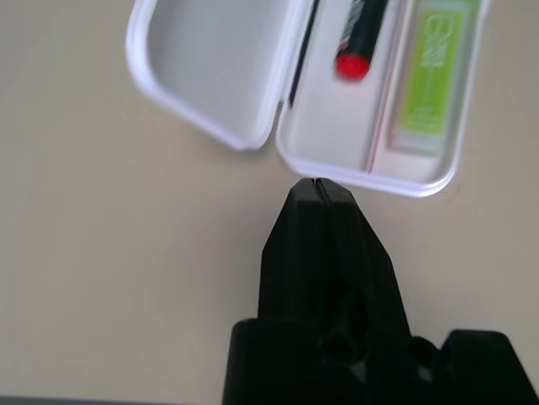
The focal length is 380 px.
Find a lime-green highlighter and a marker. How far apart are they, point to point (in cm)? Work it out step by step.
Lime-green highlighter: at (438, 49), depth ≈ 18.1 cm
Marker: at (358, 44), depth ≈ 18.9 cm
Offset in the image plane ≈ 3.8 cm
Depth offset = 18.9 − 18.1 = 0.8 cm
Total distance = √(offset in the image plane² + depth offset²) = √(3.8² + 0.8²) = 3.9 cm
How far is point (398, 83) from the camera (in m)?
0.19
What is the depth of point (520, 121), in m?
0.18
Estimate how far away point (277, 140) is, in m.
0.19
